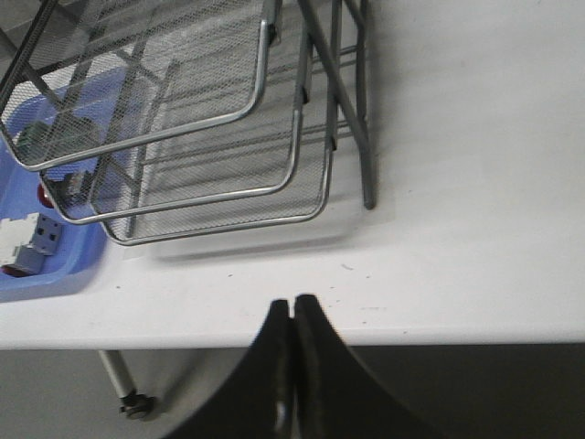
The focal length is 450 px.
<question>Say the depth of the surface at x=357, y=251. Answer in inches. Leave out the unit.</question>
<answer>15.3</answer>
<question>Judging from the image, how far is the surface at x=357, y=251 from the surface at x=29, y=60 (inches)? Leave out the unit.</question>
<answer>14.2</answer>
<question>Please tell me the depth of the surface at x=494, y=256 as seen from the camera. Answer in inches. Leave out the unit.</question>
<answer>13.3</answer>
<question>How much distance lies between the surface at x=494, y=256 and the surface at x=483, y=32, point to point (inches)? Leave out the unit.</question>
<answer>9.2</answer>
